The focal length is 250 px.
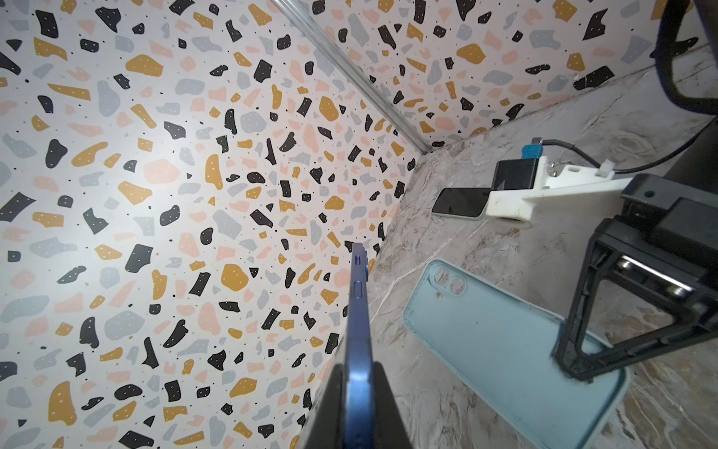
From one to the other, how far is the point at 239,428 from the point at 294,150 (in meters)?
0.67

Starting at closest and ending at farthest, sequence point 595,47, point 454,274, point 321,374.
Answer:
point 454,274
point 595,47
point 321,374

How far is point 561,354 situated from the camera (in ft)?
0.53

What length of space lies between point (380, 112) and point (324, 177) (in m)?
0.29

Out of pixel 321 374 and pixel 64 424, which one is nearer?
pixel 64 424

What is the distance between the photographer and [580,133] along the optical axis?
1.455 ft

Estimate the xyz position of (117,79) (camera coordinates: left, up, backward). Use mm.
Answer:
(486, 303, -517)

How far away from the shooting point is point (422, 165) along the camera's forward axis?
81.5cm

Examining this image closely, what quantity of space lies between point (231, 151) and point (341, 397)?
659 mm

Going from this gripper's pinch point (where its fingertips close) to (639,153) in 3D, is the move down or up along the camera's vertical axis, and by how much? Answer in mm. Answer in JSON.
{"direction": "up", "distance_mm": 164}

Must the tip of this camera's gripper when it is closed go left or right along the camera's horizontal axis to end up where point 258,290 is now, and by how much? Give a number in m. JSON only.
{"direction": "left", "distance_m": 0.243}

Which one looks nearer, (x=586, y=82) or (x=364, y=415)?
(x=364, y=415)

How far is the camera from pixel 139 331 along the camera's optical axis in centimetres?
52.7

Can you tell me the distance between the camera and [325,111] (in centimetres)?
72.4

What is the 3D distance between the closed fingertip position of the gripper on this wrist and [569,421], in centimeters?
15.7

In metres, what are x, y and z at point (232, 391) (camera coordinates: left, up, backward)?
(0.295, -0.348, -0.609)

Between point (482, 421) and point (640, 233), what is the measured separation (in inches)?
12.99

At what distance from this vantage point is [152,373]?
1.758 feet

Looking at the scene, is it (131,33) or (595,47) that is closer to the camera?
(595,47)

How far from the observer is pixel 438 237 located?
1.963ft

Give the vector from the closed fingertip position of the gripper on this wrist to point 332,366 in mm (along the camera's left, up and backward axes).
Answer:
(60, -281, -599)

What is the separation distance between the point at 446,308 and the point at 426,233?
0.43m

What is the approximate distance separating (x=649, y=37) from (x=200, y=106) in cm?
86.7

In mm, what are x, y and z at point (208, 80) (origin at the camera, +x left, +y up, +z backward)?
(341, 343, -589)

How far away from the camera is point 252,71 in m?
0.63

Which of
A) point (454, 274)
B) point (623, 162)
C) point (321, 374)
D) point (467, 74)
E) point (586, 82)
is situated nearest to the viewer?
point (454, 274)

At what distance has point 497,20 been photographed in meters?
0.51
